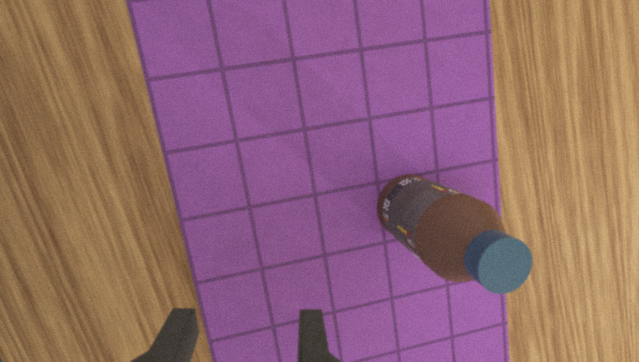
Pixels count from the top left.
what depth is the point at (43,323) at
roughly 283 millimeters
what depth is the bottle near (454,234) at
roughly 212 millimeters
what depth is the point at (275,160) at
roughly 289 millimeters
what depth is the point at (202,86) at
roughly 271 millimeters
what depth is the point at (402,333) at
roughly 336 millimeters
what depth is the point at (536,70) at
roughly 314 millimeters
